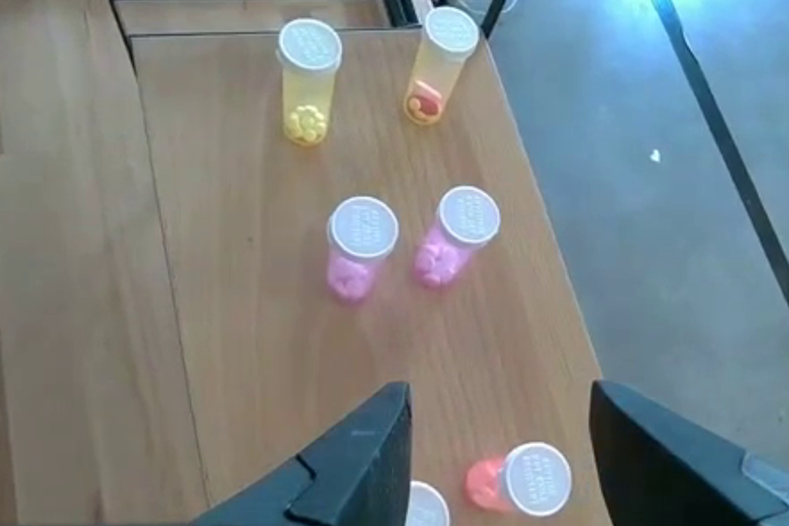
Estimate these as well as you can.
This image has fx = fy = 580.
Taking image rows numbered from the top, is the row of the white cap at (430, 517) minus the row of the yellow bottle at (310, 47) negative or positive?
positive
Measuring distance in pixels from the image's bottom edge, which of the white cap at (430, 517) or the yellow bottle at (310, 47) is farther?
the yellow bottle
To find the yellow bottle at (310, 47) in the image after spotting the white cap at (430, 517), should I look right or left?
left
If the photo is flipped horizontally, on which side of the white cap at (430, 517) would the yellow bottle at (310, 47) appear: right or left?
right
